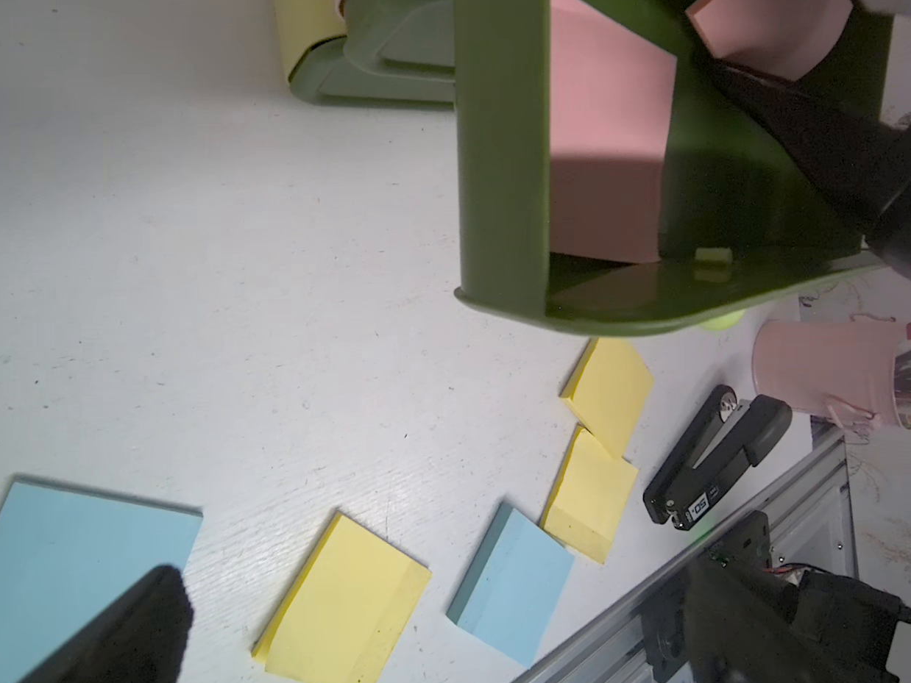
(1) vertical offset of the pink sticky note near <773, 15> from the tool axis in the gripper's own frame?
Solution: 9.7 centimeters up.
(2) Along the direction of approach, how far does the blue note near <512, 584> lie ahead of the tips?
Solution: About 15.8 centimeters.
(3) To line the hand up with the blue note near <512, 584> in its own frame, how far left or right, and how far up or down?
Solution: 4.3 centimeters right, then 21.8 centimeters down.
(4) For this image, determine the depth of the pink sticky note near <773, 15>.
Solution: About 17.7 centimeters.
